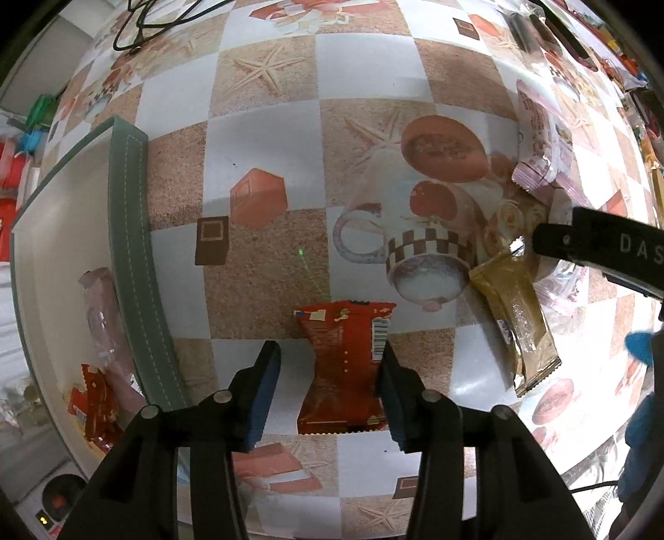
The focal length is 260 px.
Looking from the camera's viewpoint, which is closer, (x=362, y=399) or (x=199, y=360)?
(x=362, y=399)

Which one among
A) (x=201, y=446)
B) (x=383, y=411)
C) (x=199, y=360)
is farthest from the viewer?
(x=199, y=360)

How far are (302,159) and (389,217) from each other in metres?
0.047

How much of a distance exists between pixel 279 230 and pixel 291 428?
10.2 centimetres

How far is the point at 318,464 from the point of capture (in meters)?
0.124

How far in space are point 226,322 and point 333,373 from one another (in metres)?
0.057

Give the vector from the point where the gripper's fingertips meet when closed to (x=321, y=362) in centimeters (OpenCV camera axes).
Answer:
(-0.2, -0.3, -3.0)

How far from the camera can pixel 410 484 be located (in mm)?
123

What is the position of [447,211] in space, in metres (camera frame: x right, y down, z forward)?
(0.056, -0.034, 0.106)

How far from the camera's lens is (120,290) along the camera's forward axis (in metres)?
0.089

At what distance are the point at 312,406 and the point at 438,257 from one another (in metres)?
0.086

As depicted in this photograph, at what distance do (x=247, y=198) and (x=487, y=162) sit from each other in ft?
0.401

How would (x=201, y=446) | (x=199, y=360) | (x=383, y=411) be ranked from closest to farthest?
(x=201, y=446), (x=383, y=411), (x=199, y=360)

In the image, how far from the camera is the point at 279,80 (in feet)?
0.335

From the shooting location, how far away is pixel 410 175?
10.5cm

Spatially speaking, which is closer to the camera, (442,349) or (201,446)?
(201,446)

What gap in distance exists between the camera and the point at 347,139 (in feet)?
0.344

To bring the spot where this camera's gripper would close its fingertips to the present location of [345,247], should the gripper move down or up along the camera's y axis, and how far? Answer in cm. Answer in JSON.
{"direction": "up", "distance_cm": 5.0}

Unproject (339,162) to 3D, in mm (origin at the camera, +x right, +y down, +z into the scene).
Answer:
(6, -55, 106)

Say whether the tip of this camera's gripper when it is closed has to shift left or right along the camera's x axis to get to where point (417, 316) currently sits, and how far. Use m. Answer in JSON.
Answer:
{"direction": "right", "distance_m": 0.042}

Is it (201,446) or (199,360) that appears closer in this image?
(201,446)

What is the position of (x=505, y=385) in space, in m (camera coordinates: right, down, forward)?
(0.105, 0.060, 0.113)

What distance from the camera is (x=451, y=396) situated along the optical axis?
0.115 meters

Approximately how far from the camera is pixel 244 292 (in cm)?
11.5

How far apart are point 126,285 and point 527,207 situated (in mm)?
209

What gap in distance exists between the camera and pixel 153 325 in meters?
0.112

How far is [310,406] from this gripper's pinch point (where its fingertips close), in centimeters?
3.7
